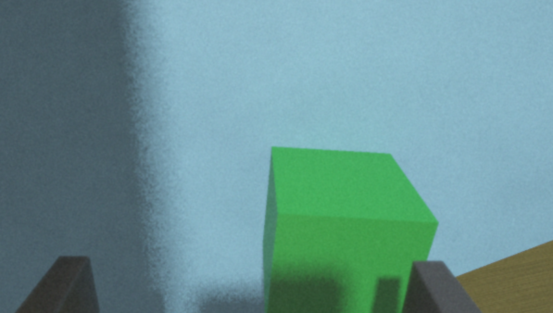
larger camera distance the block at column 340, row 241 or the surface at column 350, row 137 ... The surface at column 350, row 137
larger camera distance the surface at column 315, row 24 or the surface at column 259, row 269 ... The surface at column 259, row 269
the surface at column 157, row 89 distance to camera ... 151 millimeters
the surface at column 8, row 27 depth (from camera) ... 138 millimeters
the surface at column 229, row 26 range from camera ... 142 millimeters
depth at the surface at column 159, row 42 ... 143 millimeters
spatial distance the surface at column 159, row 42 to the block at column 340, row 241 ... 92 millimeters
